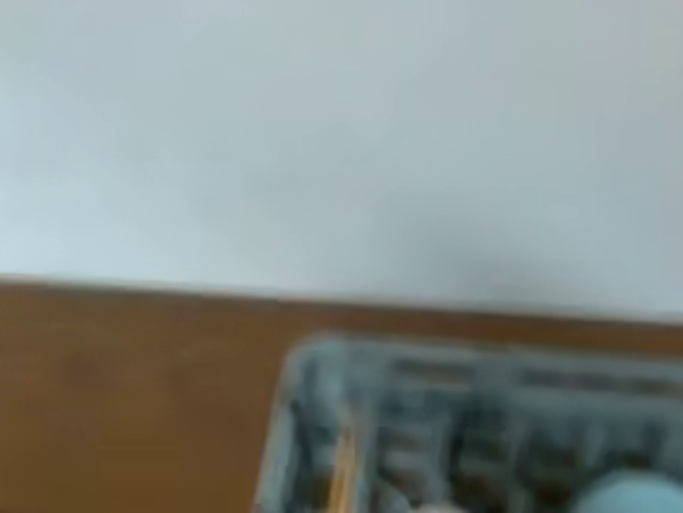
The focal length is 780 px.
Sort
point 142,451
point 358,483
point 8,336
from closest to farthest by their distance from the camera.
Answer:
1. point 358,483
2. point 142,451
3. point 8,336

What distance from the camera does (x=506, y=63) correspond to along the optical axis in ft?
1.839

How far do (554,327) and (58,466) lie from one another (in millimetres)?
447

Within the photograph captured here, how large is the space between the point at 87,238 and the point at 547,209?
417 mm

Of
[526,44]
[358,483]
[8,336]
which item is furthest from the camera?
[8,336]

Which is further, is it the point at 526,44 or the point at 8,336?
the point at 8,336

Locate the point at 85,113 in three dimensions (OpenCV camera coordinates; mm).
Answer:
(-209, -116, 633)

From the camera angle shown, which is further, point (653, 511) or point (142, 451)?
point (142, 451)

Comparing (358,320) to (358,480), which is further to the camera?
(358,320)

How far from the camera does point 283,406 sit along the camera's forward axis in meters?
0.544

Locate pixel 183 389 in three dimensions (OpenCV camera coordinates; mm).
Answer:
(-138, 116, 683)

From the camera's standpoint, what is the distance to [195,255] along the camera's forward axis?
2.383ft

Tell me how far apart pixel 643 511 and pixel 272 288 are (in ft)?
1.270

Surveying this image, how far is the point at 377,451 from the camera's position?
2.019 feet

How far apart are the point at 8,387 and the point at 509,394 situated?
43.4 centimetres

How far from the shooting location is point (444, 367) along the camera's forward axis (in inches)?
23.14

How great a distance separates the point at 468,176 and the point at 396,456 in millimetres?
230

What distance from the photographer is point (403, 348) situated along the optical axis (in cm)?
57.7

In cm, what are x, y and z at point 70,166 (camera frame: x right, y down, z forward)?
(-23.4, -7.8, 67.2)

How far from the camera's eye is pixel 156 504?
0.602 metres

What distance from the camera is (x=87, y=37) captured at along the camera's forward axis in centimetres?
58.5

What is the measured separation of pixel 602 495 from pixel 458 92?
0.976 ft

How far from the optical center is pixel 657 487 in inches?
19.29
